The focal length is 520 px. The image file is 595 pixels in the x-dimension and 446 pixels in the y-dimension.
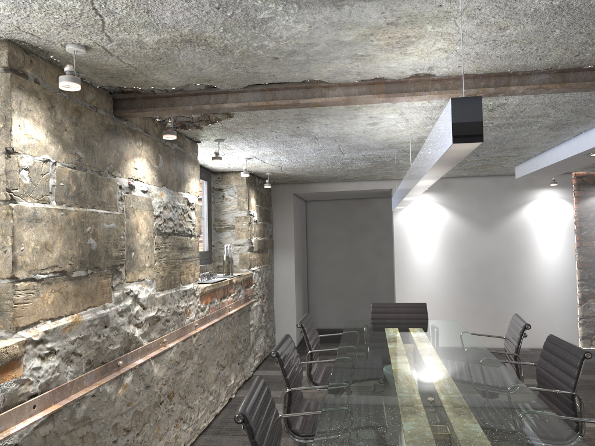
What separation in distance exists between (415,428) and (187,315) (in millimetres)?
2030

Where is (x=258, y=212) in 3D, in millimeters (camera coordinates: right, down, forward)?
(-448, -125, 5974)

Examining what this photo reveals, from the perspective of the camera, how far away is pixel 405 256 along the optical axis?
657 centimetres

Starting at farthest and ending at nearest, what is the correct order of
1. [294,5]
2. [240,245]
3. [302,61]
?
[240,245], [302,61], [294,5]

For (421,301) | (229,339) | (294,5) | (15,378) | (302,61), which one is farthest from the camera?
(421,301)

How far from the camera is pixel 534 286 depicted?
6351mm

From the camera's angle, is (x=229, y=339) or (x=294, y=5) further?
(x=229, y=339)

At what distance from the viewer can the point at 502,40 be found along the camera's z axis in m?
1.97

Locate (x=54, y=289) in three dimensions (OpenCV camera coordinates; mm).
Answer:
(-973, 267, 2068)

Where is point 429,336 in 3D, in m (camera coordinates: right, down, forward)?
(0.92, 0.79, 3.59)

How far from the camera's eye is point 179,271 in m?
3.42

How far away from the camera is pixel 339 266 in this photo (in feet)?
26.4

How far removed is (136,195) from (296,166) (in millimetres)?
2644

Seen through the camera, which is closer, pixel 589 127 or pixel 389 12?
pixel 389 12

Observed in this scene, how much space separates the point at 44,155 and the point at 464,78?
1.86 meters

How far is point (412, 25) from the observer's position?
182 centimetres

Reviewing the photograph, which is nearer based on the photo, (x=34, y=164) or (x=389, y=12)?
(x=389, y=12)

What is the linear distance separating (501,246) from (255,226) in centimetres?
309

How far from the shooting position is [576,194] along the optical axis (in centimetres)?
623

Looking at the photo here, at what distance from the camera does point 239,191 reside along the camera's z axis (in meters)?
5.48

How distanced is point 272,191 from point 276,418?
490cm

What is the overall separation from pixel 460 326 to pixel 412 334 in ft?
1.71

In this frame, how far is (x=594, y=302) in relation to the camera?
228 inches
